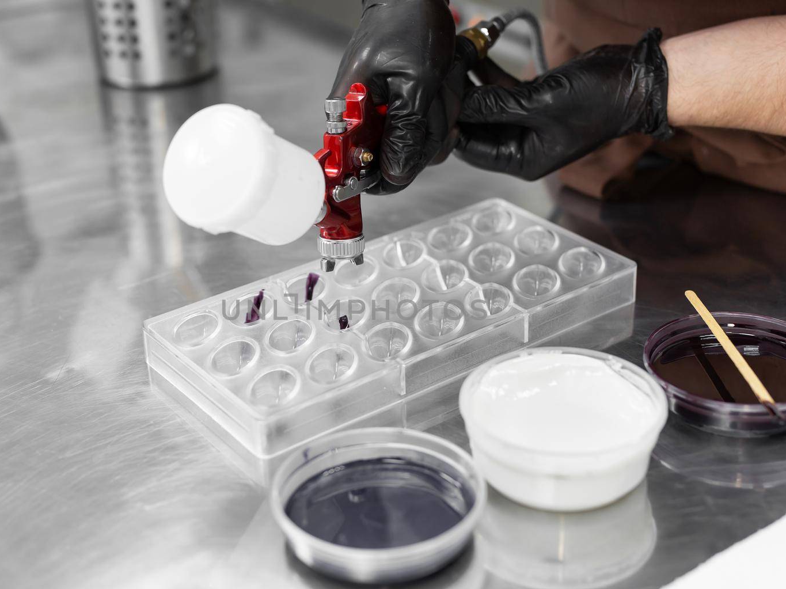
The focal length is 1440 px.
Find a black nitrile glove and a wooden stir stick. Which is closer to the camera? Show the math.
Black nitrile glove: pixel (567, 110), depth ≈ 87.9 cm
Wooden stir stick: pixel (736, 357), depth ≈ 73.0 cm
Compare the depths: 73.0 < 87.9
Closer: wooden stir stick
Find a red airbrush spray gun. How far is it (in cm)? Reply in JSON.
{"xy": [288, 175], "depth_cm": 67.0}
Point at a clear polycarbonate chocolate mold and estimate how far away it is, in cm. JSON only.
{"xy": [380, 324], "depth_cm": 79.1}
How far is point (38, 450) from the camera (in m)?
0.742
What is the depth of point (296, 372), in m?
0.751
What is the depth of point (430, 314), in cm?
80.6
